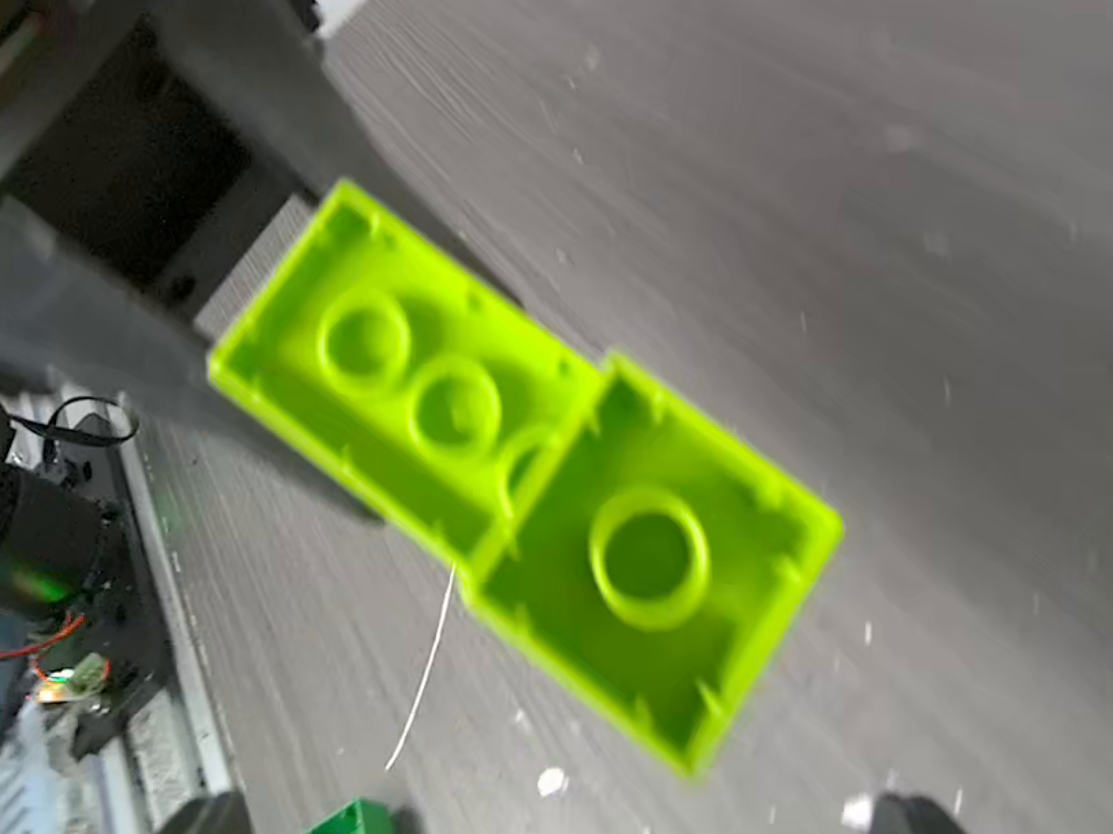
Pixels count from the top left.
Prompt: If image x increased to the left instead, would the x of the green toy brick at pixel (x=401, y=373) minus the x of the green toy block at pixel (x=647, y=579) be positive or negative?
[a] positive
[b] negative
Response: a

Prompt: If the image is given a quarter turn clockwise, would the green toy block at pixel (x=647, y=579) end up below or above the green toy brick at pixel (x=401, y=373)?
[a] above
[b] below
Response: b

